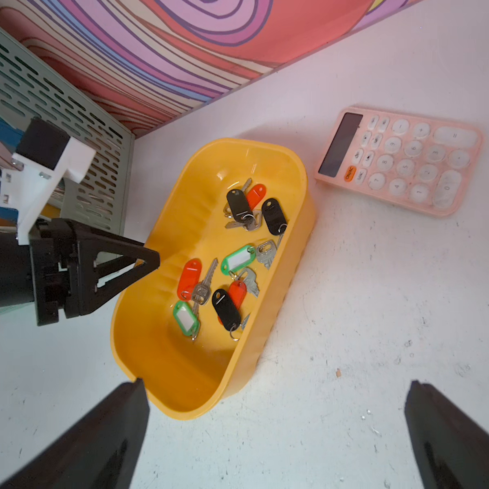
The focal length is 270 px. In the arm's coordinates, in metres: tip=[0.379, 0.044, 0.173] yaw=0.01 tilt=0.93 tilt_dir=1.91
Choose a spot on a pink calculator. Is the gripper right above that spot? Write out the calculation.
Pink calculator: pixel (400, 163)
Where the gripper would land: (358, 381)
Gap right in the image ≈ 0.062 m
Gap up in the image ≈ 0.179 m
Image right, in the arm's axes = (cos(yaw), sin(yaw)) = (cos(0.01), sin(0.01)) = (1.000, 0.010)
Image up, in the arm's axes = (-sin(yaw), cos(yaw)) = (-0.010, 1.000)
Move = gap right × image right + gap up × image up = 0.062 × (1.000, 0.010) + 0.179 × (-0.010, 1.000) = (0.060, 0.180) m
New position = tip + move = (0.379, 0.044) + (0.060, 0.180) = (0.439, 0.224) m
Length of the move = √(0.060² + 0.180²) = 0.190 m
Lined up (within 0.02 m)? 0.190 ≥ 0.02, so no
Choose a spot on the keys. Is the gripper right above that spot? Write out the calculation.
Keys: pixel (237, 258)
Where the gripper would land: (358, 381)
Gap right in the image ≈ -0.130 m
Gap up in the image ≈ 0.123 m
Image right, in the arm's axes = (cos(yaw), sin(yaw)) = (cos(0.01), sin(0.01)) = (1.000, 0.010)
Image up, in the arm's axes = (-sin(yaw), cos(yaw)) = (-0.010, 1.000)
Move = gap right × image right + gap up × image up = -0.130 × (1.000, 0.010) + 0.123 × (-0.010, 1.000) = (-0.131, 0.122) m
New position = tip + move = (0.379, 0.044) + (-0.131, 0.122) = (0.248, 0.166) m
Length of the move = √((-0.131)² + 0.122²) = 0.179 m
Lined up (within 0.02 m)? 0.179 ≥ 0.02, so no
